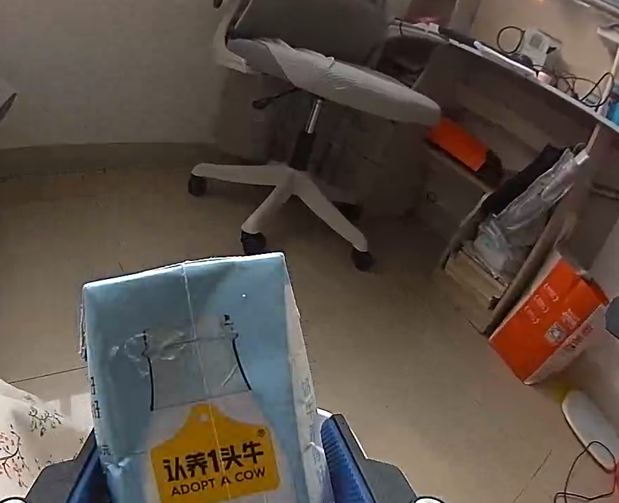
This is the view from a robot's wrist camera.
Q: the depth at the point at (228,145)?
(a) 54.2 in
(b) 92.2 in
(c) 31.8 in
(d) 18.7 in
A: a
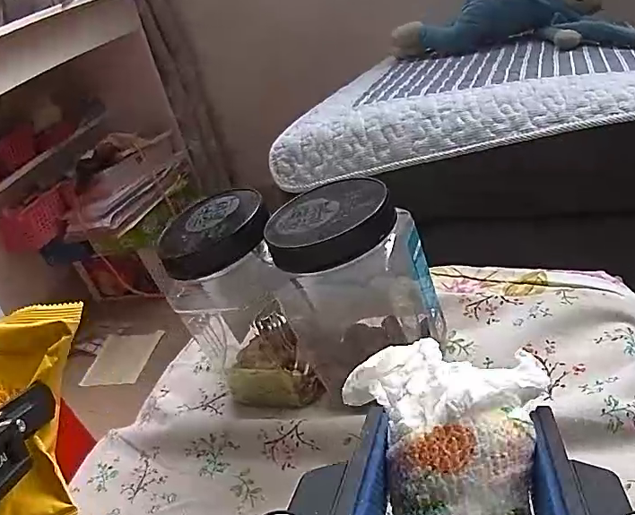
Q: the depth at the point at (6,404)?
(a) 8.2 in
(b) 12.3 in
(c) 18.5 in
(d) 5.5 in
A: a
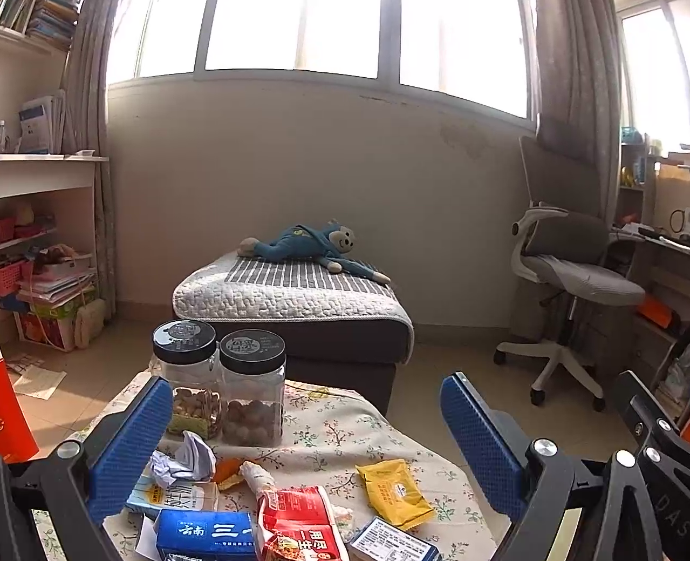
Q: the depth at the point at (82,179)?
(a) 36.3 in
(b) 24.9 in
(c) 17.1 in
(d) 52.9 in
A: a
